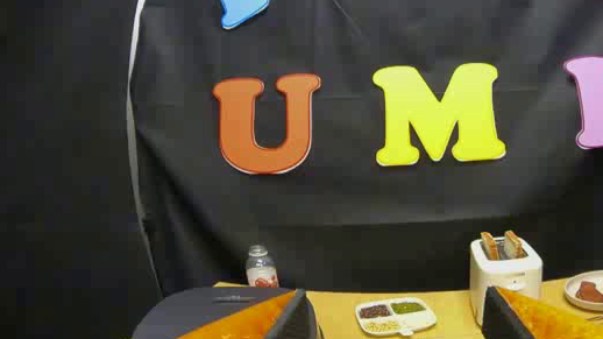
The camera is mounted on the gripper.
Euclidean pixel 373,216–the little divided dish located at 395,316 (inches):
12.3
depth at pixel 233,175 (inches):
40.2
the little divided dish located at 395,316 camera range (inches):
27.5
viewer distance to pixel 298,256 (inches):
38.7
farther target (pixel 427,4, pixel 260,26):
pixel 260,26
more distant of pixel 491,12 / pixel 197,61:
pixel 197,61
